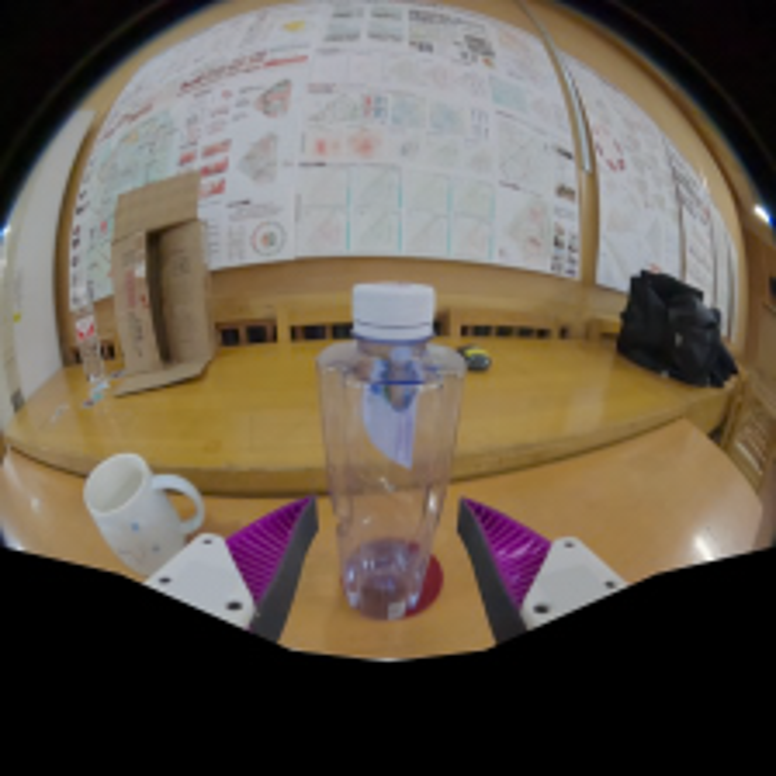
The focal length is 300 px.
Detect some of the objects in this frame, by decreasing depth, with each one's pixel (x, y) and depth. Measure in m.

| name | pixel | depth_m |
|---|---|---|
| cardboard box | [161, 275] | 0.457 |
| red round coaster | [434, 576] | 0.228 |
| clear plastic bottle | [389, 400] | 0.104 |

